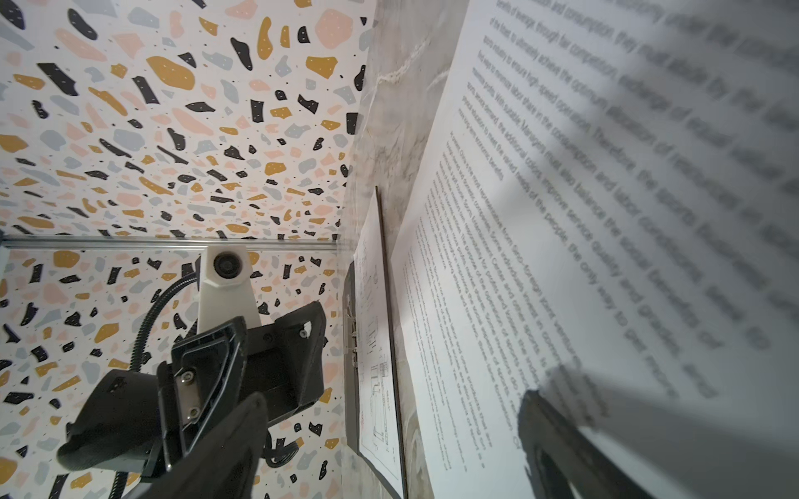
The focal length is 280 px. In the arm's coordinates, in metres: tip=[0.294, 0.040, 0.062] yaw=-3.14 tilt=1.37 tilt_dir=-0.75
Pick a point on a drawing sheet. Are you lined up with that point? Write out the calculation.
Drawing sheet: at (378, 435)
Going straight down, the gripper lands at: (518, 396)
Gap right in the picture ≈ -0.249 m
Gap up in the picture ≈ -0.086 m
Picture right, in the arm's axes = (cos(yaw), sin(yaw)) = (cos(-3.14), sin(-3.14)) = (-1.000, -0.002)
Picture up, in the arm's axes = (-sin(yaw), cos(yaw)) = (0.002, -1.000)
Move = gap right × picture right + gap up × picture up = -0.249 × (-1.000, -0.002) + (-0.086) × (0.002, -1.000) = (0.249, 0.086) m
Goal = tip + move = (0.294, 0.040) + (0.249, 0.086) = (0.543, 0.126) m
Distance to move = √(0.249² + 0.086²) = 0.263 m
Lined up (within 0.02 m)? 0.263 ≥ 0.02, so no
